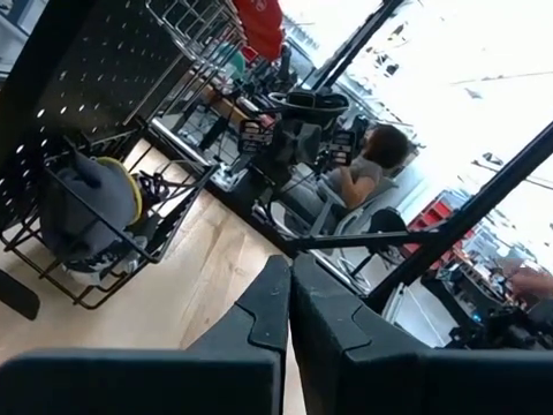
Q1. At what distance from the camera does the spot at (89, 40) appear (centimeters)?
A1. About 19.3cm.

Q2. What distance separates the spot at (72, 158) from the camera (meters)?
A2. About 0.256m.

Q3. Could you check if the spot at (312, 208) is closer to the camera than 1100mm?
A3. No.

